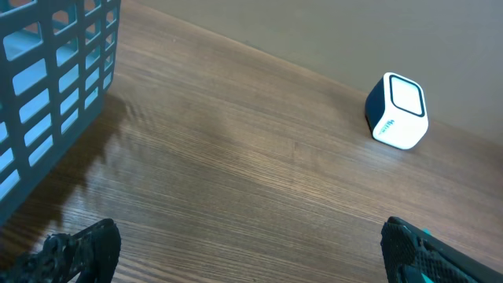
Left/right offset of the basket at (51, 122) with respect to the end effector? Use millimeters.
left 148 millimeters

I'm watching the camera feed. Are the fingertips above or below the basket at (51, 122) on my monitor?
below

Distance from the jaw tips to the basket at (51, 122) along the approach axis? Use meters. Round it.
0.10 meters

